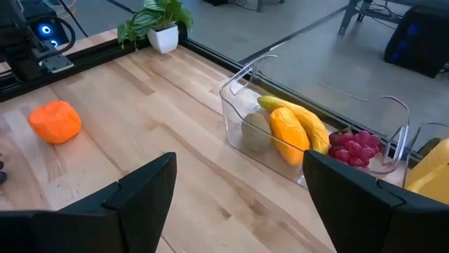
Where do I need to move, side to side and up and down, to be pointing at the yellow bottle located at [428, 178]? Roughly is fine.
Right: 212mm; down: 86mm
How far should I advance the hand so its fingertips are level with the yellow bottle located at [428, 178]? Roughly is fine.
114mm
what's the side-to-side gap from the fingers to the fruit located at [289, 132]
Roughly is fine.
Right: 96mm
